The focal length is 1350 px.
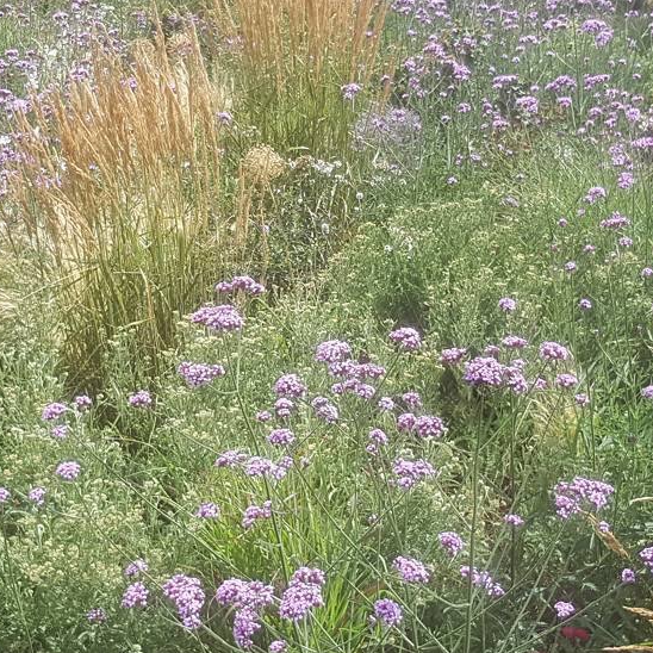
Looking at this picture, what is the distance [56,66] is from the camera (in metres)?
6.62

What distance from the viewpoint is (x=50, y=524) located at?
9.84 ft

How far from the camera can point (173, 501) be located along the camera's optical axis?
3198 mm

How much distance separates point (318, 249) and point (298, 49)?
3.41 feet

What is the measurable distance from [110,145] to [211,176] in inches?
18.5

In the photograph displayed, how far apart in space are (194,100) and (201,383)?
1.98 metres

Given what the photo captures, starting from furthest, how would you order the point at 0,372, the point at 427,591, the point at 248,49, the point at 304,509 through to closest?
the point at 248,49 > the point at 0,372 > the point at 304,509 > the point at 427,591

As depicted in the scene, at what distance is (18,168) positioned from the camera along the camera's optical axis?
16.0 feet

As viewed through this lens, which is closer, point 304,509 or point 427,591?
point 427,591

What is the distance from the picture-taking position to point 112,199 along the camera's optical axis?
4366 millimetres

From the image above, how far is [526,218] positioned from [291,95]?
133 centimetres

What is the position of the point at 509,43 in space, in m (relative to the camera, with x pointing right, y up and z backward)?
(0.89, 1.39, -6.64)

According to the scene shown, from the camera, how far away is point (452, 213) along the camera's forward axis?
470cm

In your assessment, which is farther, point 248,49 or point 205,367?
point 248,49

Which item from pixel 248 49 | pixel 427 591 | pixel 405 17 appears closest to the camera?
pixel 427 591

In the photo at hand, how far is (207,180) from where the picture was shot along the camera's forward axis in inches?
179

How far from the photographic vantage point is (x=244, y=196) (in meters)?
4.51

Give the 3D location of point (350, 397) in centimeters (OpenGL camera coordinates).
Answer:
(6, -17, -318)

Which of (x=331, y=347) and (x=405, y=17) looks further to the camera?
(x=405, y=17)

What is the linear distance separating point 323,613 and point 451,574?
0.29 metres

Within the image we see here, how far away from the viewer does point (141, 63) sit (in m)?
4.79

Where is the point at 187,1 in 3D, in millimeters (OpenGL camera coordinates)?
(-839, 1959, -8125)

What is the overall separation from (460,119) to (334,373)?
111 inches
